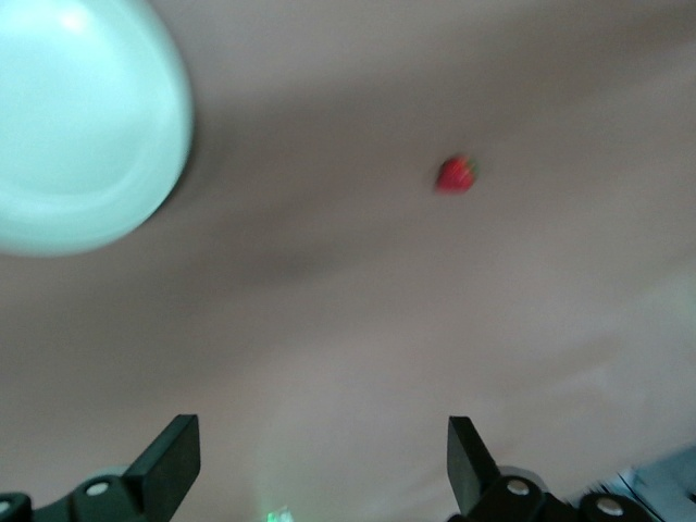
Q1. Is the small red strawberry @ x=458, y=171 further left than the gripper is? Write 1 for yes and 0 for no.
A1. 0

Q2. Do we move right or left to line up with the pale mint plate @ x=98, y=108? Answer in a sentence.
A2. To reach the pale mint plate @ x=98, y=108, the hand has to go left.

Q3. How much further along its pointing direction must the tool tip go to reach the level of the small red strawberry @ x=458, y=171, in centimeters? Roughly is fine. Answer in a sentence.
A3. The remaining forward travel before the fingers are even with the small red strawberry @ x=458, y=171 is 23 cm.

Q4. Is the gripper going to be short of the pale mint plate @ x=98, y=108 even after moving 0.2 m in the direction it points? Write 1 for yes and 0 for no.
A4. 0

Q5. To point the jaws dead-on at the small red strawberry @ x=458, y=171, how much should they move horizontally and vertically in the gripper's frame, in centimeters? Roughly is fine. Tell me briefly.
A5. Shift 11 cm right and 13 cm up.

